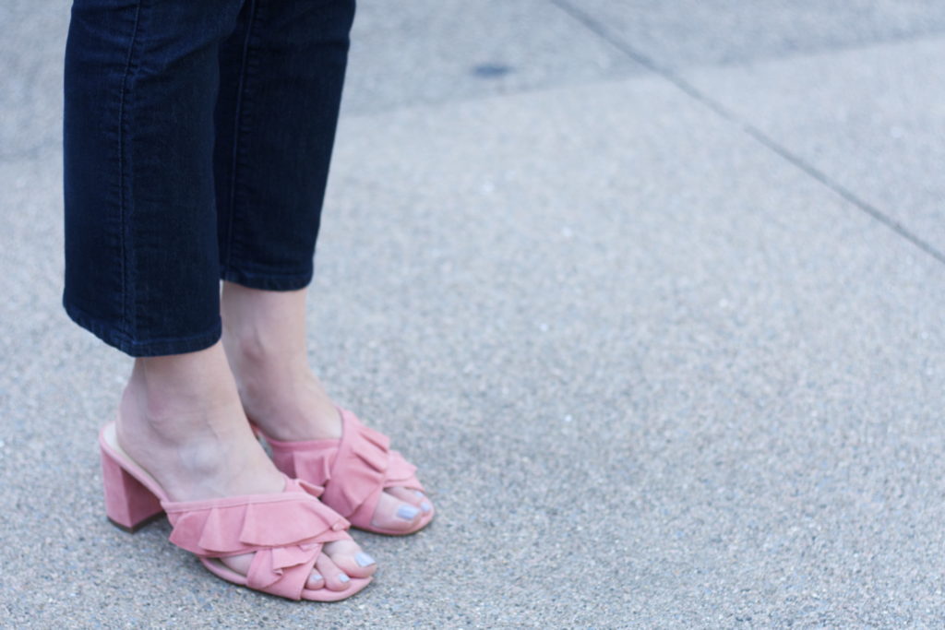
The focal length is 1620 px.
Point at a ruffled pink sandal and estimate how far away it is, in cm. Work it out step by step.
Pixel: (233, 526)
Edge pixels: (104, 481), (370, 579)
Span in the image = √((370 − 104)² + (579 − 481)²) = 283 px
Physical span ≈ 22.5 cm
Distance from the camera = focal length × physical span / span in the image = 1620 × 22.5 / 283 = 128.8 cm
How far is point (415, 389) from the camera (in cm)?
157.5
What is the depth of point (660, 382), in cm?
159.4
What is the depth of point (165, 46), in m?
1.140
